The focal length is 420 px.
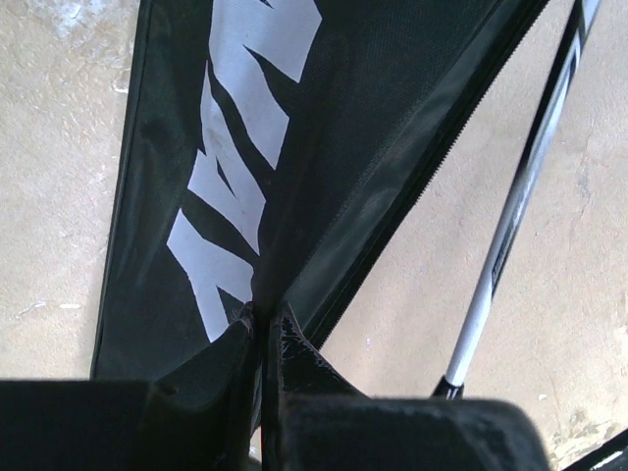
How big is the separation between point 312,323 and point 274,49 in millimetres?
140

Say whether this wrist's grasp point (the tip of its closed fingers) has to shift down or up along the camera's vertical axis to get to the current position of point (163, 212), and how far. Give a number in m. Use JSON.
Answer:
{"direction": "up", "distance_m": 0.037}

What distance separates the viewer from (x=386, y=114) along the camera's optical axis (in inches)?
7.37

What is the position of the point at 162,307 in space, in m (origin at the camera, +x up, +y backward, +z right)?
(-0.036, -0.209, -0.077)

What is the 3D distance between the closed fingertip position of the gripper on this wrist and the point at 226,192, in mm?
64

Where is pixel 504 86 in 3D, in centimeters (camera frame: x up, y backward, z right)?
(7.2, -20.7, 9.2)

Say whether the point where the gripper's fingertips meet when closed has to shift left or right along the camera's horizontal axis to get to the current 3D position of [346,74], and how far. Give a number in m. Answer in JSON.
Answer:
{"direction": "right", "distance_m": 0.029}

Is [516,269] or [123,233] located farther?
[516,269]

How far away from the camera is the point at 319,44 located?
170mm

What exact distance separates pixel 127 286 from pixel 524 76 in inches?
8.65

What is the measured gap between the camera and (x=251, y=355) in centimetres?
9.6

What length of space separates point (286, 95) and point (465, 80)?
0.285ft

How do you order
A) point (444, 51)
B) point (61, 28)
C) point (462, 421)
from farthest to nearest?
point (444, 51)
point (61, 28)
point (462, 421)

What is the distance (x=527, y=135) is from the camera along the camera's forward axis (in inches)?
8.72

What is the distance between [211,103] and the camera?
172mm

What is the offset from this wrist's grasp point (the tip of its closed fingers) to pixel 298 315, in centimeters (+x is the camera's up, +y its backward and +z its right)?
(-1.6, -7.6, 0.7)

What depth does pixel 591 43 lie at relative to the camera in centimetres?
20.7

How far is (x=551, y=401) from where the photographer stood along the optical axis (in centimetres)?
31.7

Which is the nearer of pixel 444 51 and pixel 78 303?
pixel 444 51

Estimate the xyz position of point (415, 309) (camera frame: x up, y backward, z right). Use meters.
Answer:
(-0.044, -0.255, 0.060)

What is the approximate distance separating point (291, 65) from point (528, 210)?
6.15 inches

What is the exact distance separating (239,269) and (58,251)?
8.7 centimetres

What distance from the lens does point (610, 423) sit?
344 mm

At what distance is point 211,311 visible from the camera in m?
0.208

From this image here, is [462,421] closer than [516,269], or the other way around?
[462,421]

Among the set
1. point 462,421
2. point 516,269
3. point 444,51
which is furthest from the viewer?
point 516,269

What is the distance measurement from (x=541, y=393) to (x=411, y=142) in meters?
0.225
